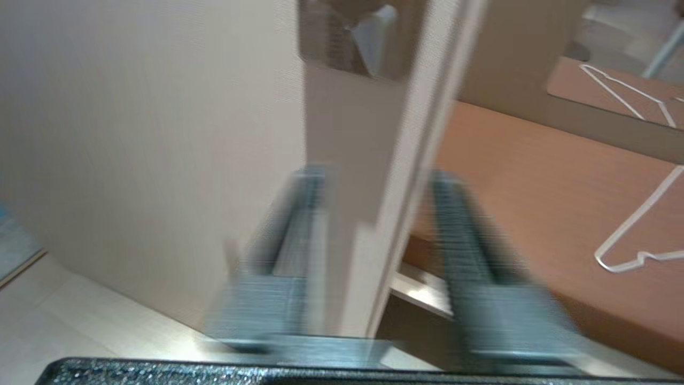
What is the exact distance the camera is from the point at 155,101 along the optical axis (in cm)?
33.9

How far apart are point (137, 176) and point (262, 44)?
1.001ft

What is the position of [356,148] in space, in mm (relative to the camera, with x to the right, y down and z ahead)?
(10, -37, 292)

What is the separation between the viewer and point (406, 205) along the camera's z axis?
319 mm

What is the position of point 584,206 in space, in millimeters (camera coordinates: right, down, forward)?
(424, 23, 610)

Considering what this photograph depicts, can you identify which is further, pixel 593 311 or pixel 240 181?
pixel 593 311

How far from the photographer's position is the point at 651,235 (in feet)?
1.88

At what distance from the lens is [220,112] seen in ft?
1.04

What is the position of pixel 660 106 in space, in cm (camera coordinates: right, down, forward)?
(65.7, -18.1, 71.7)

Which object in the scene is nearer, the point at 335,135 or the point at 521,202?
the point at 335,135

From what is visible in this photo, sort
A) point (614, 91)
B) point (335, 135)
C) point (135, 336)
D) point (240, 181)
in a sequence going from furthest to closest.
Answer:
1. point (135, 336)
2. point (614, 91)
3. point (240, 181)
4. point (335, 135)

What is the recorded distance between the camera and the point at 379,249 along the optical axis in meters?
0.37

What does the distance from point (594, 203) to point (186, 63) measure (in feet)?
2.22

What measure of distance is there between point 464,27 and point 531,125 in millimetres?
656

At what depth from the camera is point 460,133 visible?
0.73m

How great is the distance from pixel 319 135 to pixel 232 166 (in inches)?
4.81

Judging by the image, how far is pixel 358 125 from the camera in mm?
274

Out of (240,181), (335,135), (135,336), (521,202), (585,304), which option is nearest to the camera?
(335,135)

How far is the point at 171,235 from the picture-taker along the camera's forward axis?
544mm

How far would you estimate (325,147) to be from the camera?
0.996 feet

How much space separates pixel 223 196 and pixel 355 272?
183 mm

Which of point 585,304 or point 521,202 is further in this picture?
point 521,202

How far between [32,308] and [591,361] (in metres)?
1.26
